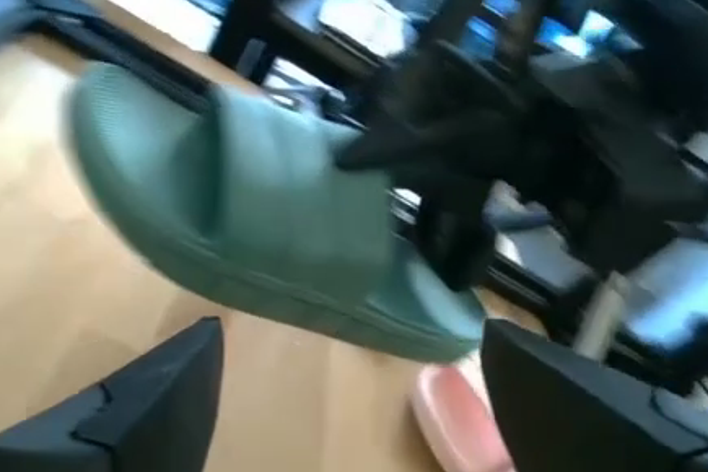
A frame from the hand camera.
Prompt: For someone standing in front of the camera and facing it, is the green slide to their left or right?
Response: right

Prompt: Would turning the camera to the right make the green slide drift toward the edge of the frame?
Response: yes

